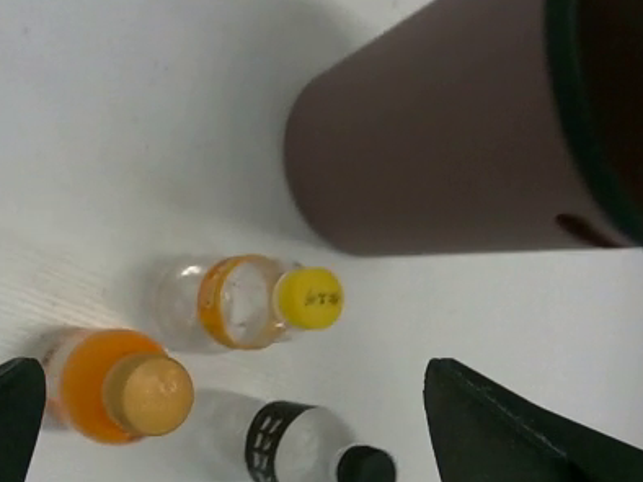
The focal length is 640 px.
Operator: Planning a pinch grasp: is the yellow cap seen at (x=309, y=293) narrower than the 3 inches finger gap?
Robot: Yes
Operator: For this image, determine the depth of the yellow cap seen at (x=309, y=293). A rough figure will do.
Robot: 13 inches
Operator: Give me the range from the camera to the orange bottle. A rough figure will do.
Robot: 12 inches
